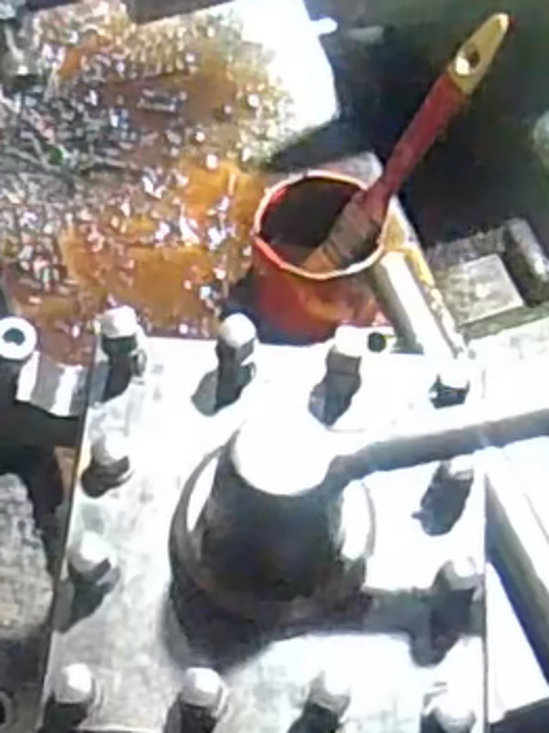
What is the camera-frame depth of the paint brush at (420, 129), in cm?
54.3
